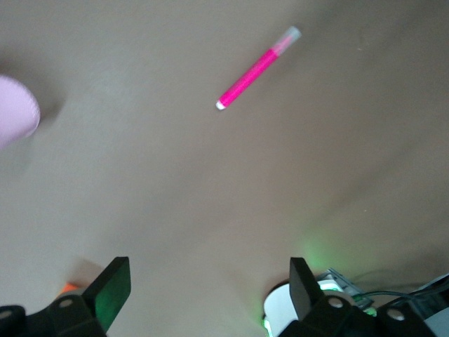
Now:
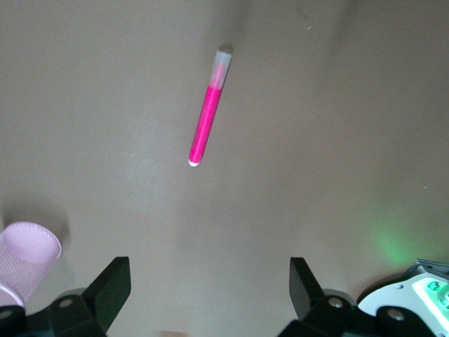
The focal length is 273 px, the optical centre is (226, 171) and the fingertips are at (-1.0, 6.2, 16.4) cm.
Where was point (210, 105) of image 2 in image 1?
[263, 64]
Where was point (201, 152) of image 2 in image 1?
[232, 100]
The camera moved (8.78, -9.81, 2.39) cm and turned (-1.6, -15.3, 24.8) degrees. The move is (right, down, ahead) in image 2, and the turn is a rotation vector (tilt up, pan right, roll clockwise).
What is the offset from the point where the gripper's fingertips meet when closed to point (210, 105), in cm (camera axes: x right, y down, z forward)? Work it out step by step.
Match in image 1: (263, 64)
Lens distortion: small
Corrected for the turn = (263, 64) rotated by (1.6, 15.3, -24.8) degrees = (285, 27)
Disparity in y = 27 - 105 = -78 px
Pixels from centre = 27 - 171 = -144 px
Depth = (focal length · move down - pixels from centre · move ahead) / disparity = (273 · (-9.81) - (-144) · 2.39) / (-78) = (-2678.13 - (-344.16)) / (-78) = -2333.97 / (-78) = 29.9 cm
Right of the camera = (x - centre x) · depth / focal length = (210 - 226) · 29.9 / 273 = -1.8 cm
Down from the camera = (y - centre y) · depth / focal length = (105 - 171) · 29.9 / 273 = -7.2 cm
From the fingertips = (right, down, depth) - fingertips = (-1.8, -7.2, 29.9) - (-1.0, 6.2, 16.4) = (-0.8, -13.4, 13.5) cm
Between the fingers? no
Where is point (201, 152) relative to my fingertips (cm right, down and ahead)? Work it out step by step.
Match in image 1: (232, 100)
Lens distortion: small
Corrected for the turn = (232, 100) rotated by (1.6, 15.3, -24.8) degrees = (271, 78)
Disparity in y = 78 - 152 = -74 px
Pixels from centre = 78 - 171 = -93 px
Depth = (focal length · move down - pixels from centre · move ahead) / disparity = (273 · (-9.81) - (-93) · 2.39) / (-74) = (-2678.13 - (-222.27)) / (-74) = -2455.86 / (-74) = 33.2 cm
Right of the camera = (x - centre x) · depth / focal length = (201 - 226) · 33.2 / 273 = -3.0 cm
Down from the camera = (y - centre y) · depth / focal length = (152 - 171) · 33.2 / 273 = -2.3 cm
From the fingertips = (right, down, depth) - fingertips = (-3.0, -2.3, 33.2) - (-1.0, 6.2, 16.4) = (-2.0, -8.5, 16.8) cm
Between the fingers? no
